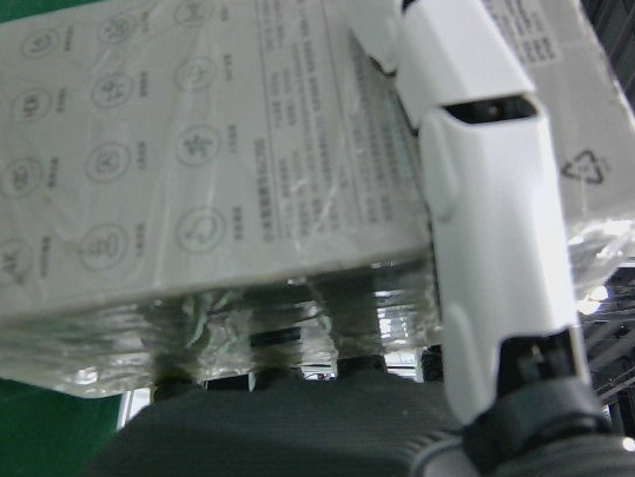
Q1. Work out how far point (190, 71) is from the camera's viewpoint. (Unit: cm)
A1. The camera sees point (190, 71) at a depth of 11.1 cm.

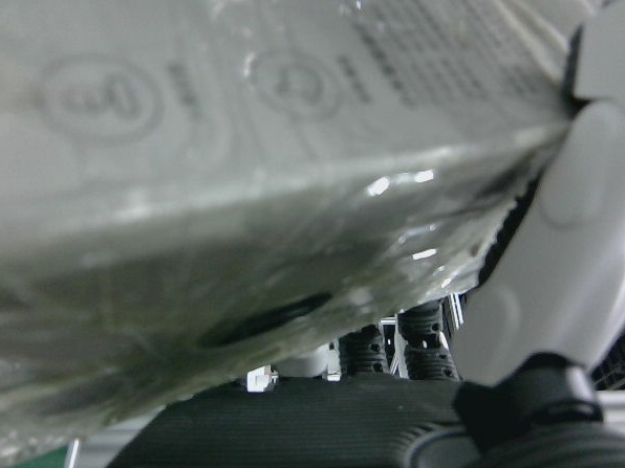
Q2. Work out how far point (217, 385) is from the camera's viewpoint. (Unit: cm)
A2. The camera sees point (217, 385) at a depth of 12.6 cm.

